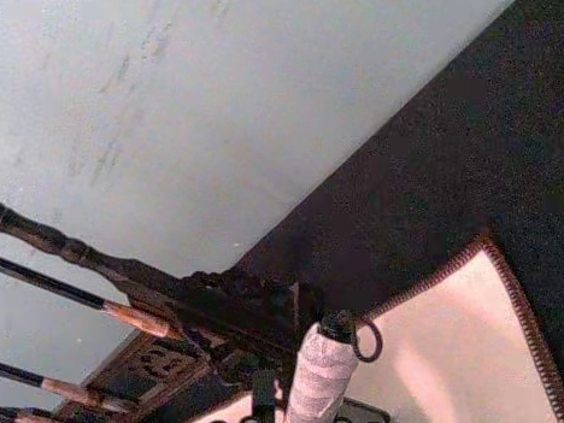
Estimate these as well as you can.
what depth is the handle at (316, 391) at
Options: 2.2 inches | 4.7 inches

4.7 inches

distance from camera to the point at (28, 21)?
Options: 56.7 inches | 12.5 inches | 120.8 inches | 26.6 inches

12.5 inches

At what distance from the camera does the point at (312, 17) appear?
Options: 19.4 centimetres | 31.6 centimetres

31.6 centimetres

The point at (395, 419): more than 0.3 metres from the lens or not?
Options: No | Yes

No

